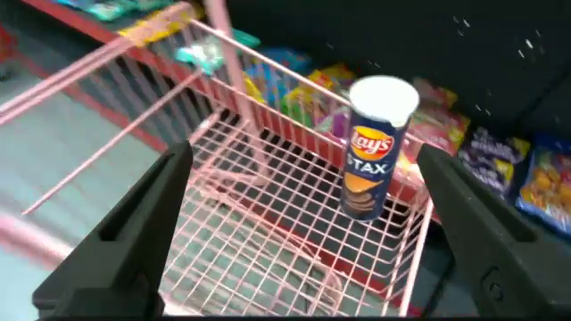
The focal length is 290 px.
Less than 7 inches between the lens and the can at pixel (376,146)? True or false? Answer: false
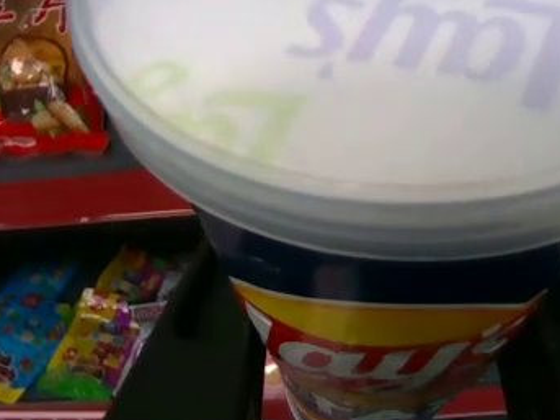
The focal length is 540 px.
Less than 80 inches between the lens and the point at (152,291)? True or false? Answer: true
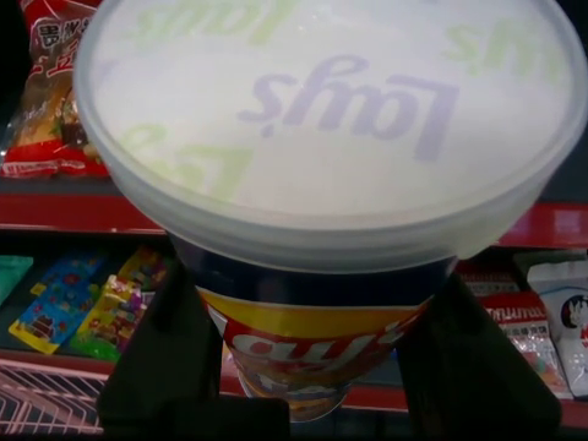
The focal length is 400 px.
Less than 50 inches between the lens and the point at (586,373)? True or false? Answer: true
